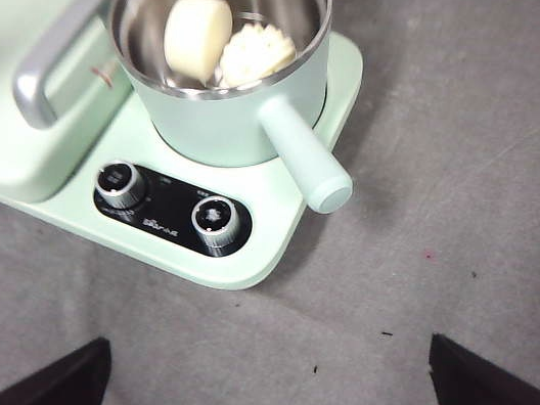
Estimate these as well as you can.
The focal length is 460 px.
the small steamer at (230, 129) left/right from fingers - 1 inch left
fingers to the small steamer at (230, 129) forward along the approach axis - 9 inches
the small steamer at (230, 129) vertical alignment error from the gripper's centerline, hand camera - 1 inch up
